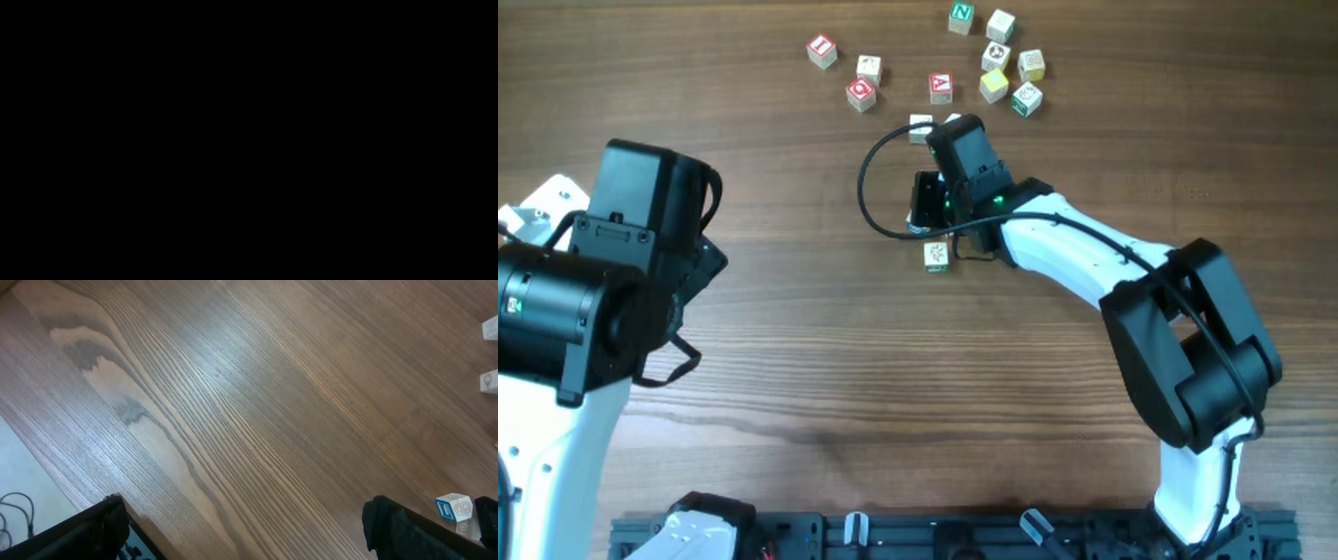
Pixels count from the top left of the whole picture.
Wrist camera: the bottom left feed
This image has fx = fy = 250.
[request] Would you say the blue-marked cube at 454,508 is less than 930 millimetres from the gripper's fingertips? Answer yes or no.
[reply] Yes.
